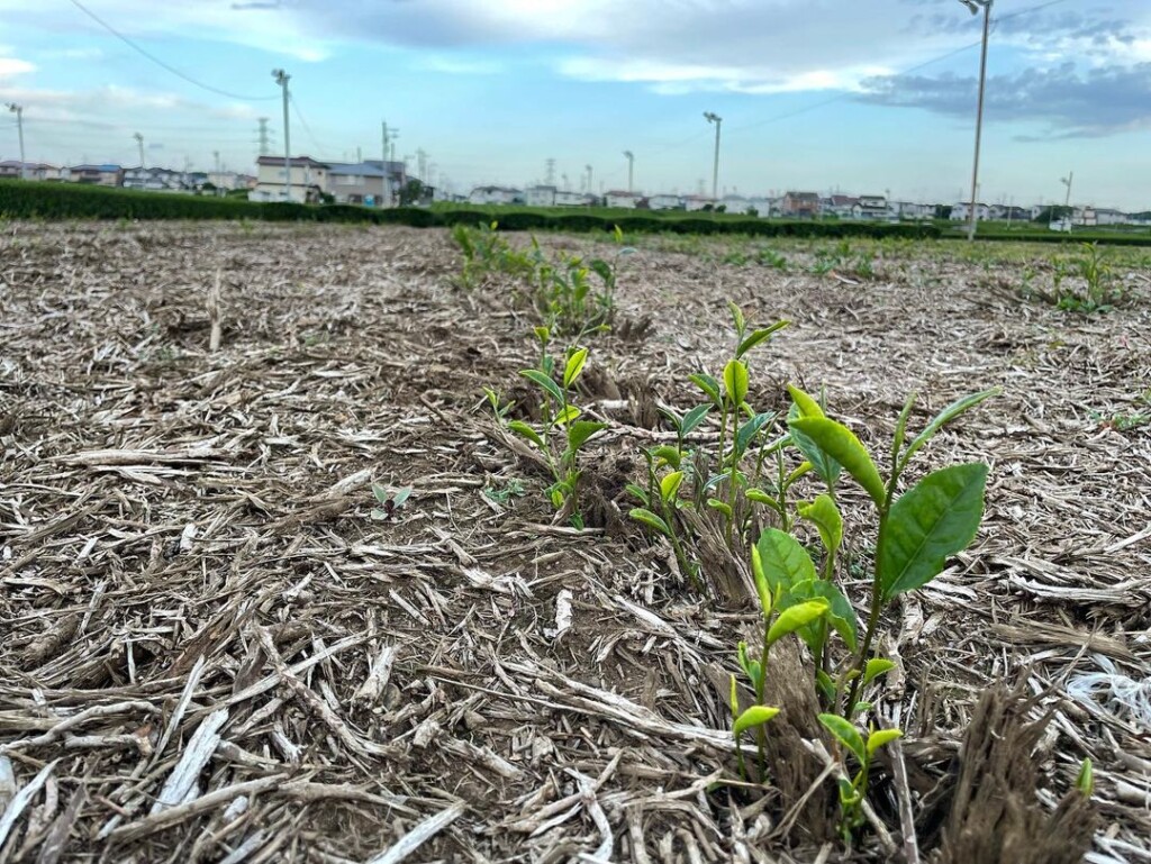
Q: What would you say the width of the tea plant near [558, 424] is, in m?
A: Around 0.092 meters across.
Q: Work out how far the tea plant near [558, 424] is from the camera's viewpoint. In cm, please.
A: Roughly 100.9 centimeters from the viewpoint.
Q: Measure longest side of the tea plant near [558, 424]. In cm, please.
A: Roughly 19.0 centimeters.
